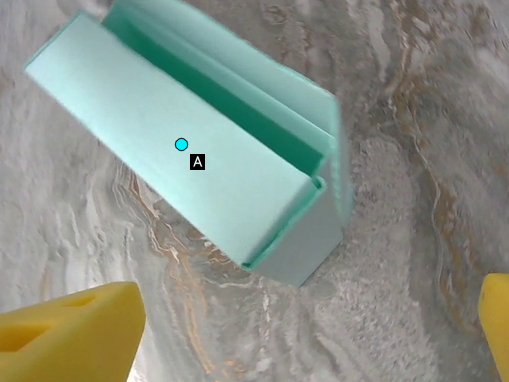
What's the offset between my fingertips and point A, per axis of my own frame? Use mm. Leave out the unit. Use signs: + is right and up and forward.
(-49, +14, +63)
